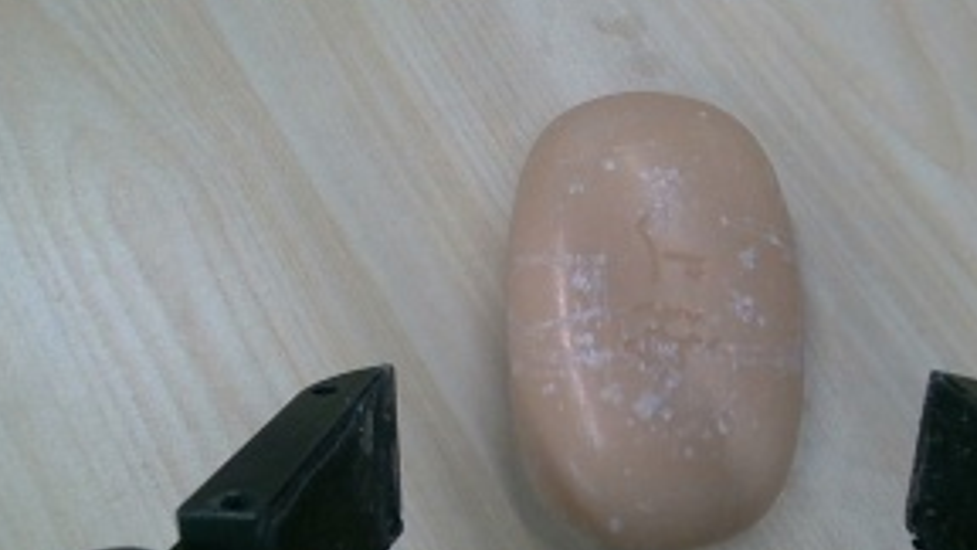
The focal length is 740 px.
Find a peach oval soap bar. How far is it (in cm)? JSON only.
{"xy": [653, 314], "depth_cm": 13.5}
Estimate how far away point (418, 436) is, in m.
0.155
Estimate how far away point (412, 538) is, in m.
0.152
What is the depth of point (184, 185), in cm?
15.8
